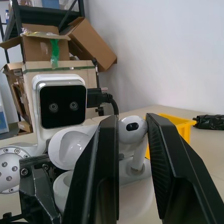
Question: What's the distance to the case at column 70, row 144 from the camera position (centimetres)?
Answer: Roughly 13.6 cm from the viewpoint.

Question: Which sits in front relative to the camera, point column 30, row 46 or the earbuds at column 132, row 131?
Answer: Looks like the earbuds at column 132, row 131.

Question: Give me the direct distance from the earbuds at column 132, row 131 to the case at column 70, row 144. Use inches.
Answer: Roughly 2.5 in in a straight line.

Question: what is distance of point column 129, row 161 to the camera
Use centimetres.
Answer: Looks like 10.4 cm.

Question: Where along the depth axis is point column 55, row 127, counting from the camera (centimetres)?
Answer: Its depth is about 16.9 cm.

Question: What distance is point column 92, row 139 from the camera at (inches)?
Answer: 2.9 in or so.

